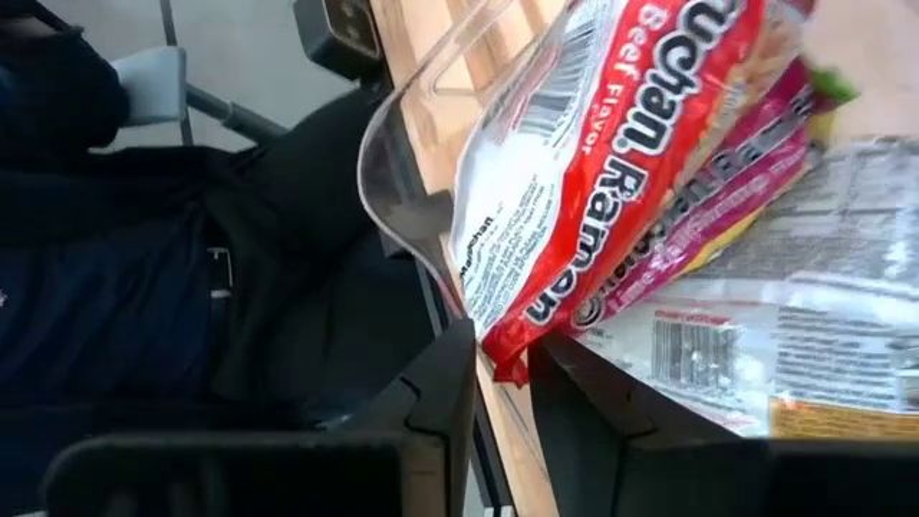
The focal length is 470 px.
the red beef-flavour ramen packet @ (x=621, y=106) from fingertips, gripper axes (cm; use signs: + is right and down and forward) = (2, -5, 1)
